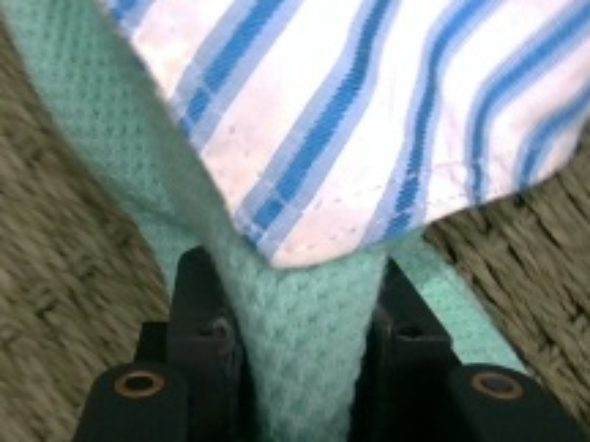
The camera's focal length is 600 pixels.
depth margin the point at <66, 227> over the point at <525, 156> - 2.6 cm
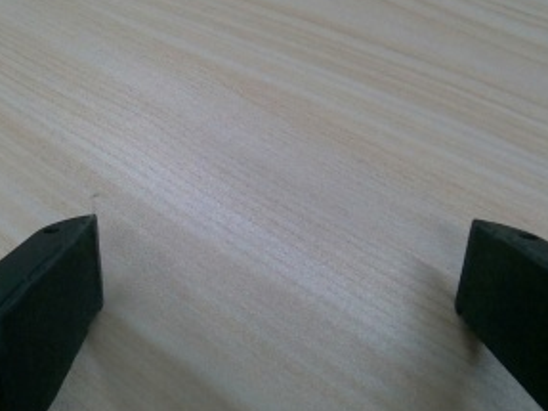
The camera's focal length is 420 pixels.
depth margin the point at <323, 115> over the point at <499, 398> - 3.4 cm
